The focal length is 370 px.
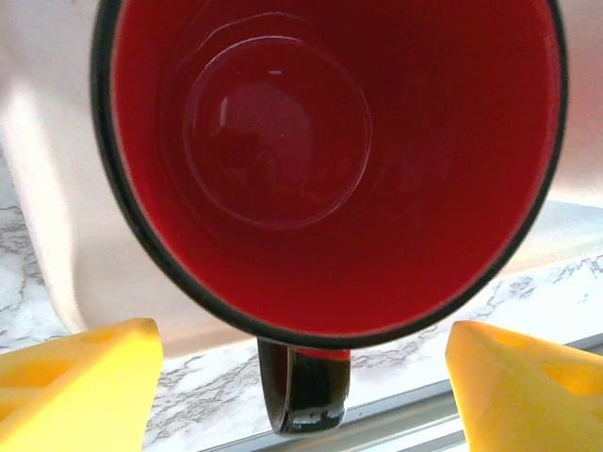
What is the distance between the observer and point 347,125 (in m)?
0.134

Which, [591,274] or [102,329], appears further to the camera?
[591,274]

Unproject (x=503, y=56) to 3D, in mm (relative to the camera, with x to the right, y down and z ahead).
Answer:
(44, -36, 79)

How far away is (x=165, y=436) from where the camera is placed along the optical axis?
160mm

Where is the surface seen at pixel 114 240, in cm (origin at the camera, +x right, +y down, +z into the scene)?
(-6.9, 0.6, 13.6)

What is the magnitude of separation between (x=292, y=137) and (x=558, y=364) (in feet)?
0.329

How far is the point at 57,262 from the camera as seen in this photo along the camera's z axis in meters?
0.129

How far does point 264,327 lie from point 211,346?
0.100 metres

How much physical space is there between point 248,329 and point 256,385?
12.2cm

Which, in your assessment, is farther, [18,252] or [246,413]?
[246,413]

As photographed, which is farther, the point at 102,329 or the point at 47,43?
the point at 47,43

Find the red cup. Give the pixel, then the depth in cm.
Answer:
(320, 141), 13.4 cm

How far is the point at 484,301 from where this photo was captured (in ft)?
0.620

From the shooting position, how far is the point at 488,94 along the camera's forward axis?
0.084m

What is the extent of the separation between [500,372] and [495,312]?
137mm

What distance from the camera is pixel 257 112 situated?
12.9 cm

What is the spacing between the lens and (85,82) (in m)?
0.125

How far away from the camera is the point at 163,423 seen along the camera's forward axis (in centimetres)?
15.9
